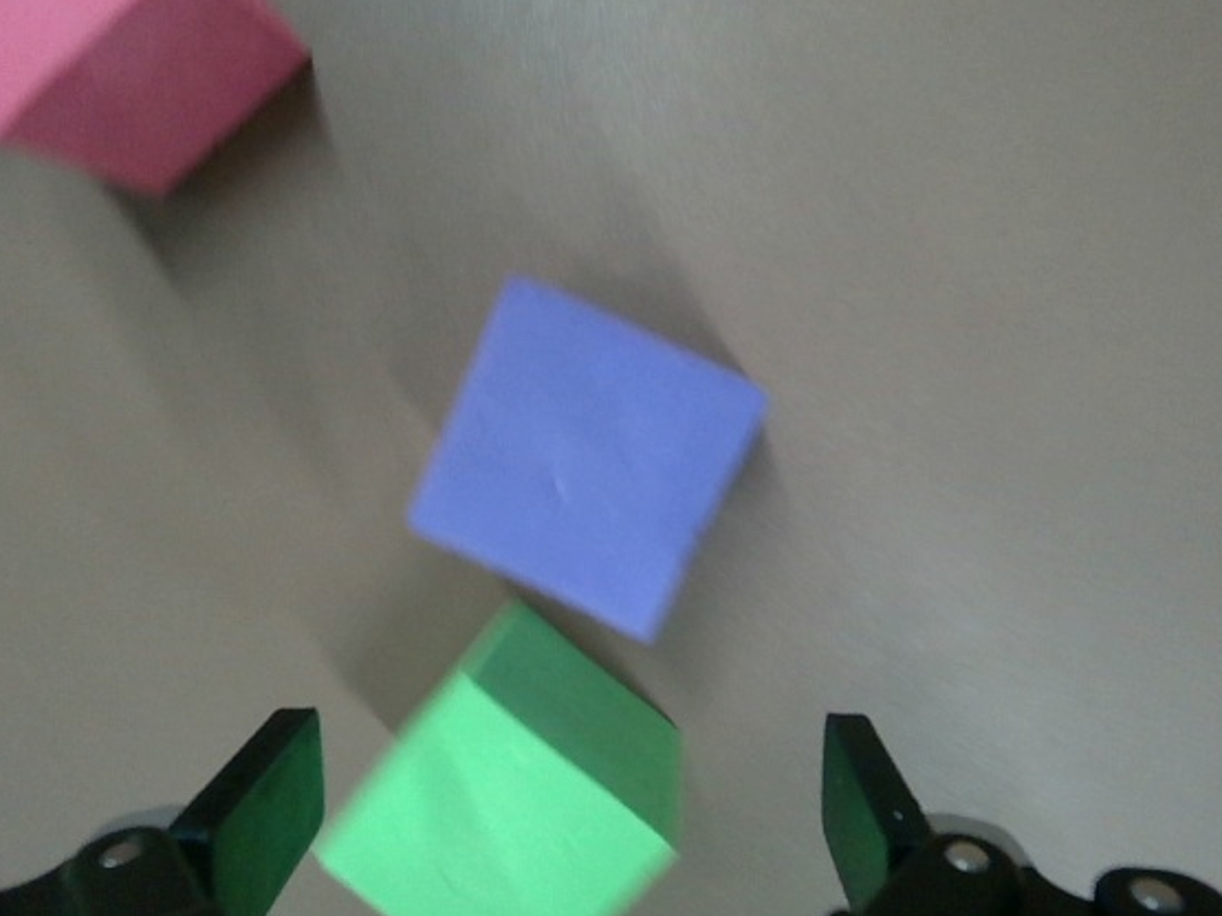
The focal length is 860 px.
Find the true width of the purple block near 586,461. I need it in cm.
About 6.0 cm.
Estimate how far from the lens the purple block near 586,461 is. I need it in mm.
About 182 mm.
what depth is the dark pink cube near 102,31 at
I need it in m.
About 0.181 m.
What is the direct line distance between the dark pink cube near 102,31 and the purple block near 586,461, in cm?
About 13.9 cm.
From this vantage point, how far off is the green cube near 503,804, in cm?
About 19.4 cm.
